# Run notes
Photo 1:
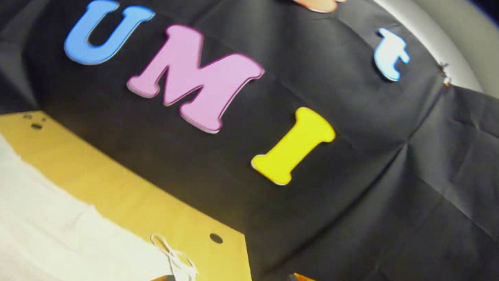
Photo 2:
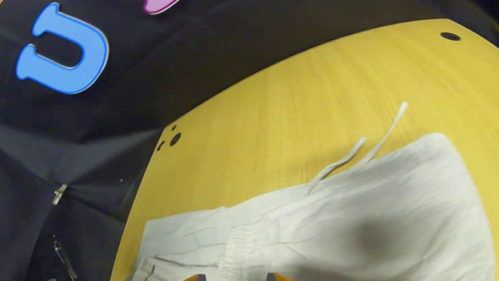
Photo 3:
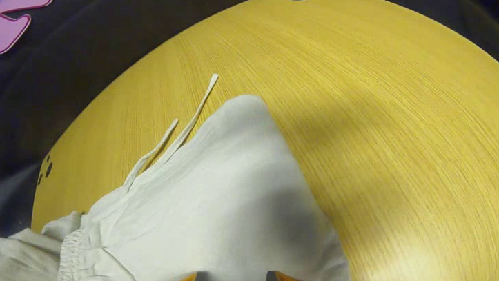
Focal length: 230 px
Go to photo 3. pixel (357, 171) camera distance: 0.146 m
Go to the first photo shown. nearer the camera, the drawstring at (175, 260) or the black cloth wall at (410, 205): the drawstring
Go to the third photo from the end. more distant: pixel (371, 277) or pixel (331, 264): pixel (331, 264)
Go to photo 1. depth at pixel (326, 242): 0.820 m
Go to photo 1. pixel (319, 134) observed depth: 0.788 m
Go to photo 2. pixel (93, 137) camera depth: 0.665 m
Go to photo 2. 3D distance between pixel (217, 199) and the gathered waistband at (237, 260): 0.146 m
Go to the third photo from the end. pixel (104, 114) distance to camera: 0.709 m
